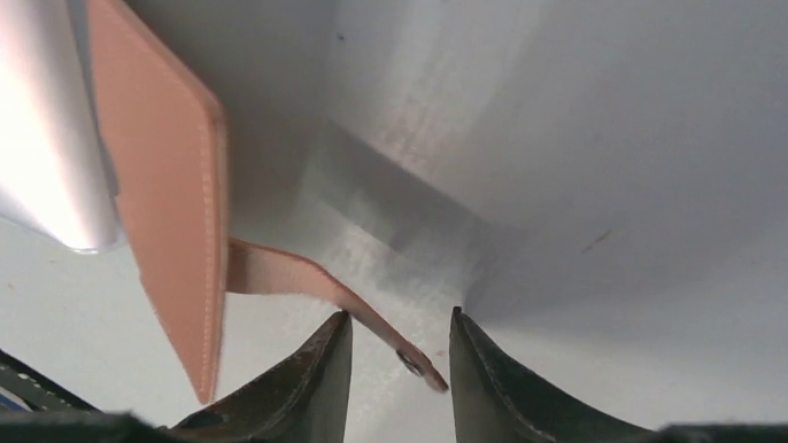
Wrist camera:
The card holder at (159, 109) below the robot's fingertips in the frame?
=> no
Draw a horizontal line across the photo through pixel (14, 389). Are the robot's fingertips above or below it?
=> above
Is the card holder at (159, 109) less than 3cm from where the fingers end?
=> no
